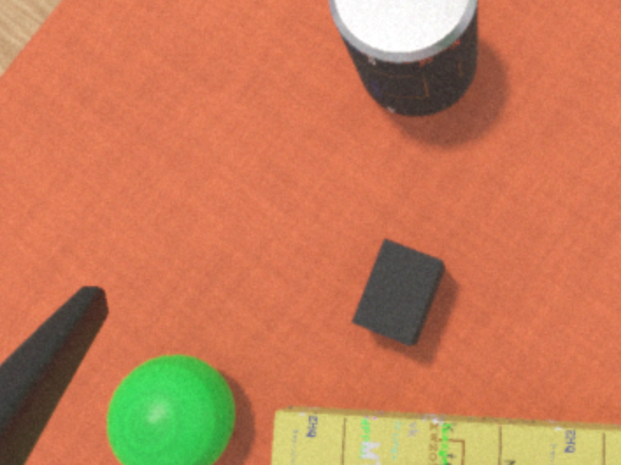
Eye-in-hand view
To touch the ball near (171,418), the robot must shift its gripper 11.5cm left, 19.4cm down and 17.3cm forward.
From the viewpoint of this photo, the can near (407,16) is 38.5cm away.
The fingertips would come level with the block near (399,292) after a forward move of 21.7cm.
